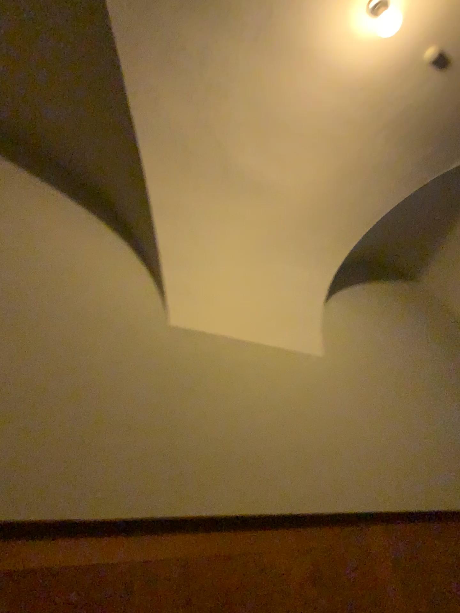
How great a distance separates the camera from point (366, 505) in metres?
3.25

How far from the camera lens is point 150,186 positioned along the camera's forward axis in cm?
320

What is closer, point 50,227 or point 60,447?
point 60,447

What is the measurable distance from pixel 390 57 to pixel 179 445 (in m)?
2.74

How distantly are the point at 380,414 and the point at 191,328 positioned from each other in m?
1.65

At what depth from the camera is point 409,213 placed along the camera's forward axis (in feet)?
14.9

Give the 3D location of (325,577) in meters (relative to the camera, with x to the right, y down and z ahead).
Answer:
(0.51, 1.47, 2.72)

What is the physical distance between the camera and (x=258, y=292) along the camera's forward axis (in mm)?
3637

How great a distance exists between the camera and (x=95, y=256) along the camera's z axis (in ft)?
10.1

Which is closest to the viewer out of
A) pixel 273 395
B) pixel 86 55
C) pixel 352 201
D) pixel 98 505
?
pixel 98 505

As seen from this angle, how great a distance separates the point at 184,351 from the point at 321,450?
1.09 metres

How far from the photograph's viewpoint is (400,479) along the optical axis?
3555 mm

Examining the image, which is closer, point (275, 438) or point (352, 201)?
point (275, 438)

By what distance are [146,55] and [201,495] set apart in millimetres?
2413

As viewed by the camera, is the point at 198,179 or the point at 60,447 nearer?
the point at 60,447

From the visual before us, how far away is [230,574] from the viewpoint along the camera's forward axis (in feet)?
7.93

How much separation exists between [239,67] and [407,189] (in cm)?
182

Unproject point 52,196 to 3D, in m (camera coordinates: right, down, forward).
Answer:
(-1.08, -0.64, 3.14)

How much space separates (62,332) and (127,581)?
121 cm

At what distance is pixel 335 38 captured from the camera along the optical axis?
10.3 feet

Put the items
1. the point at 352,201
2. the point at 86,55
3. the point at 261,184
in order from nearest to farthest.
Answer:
the point at 86,55, the point at 261,184, the point at 352,201

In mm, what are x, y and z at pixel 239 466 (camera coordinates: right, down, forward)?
(59, 920, 2832)

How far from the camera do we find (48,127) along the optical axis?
3145 millimetres
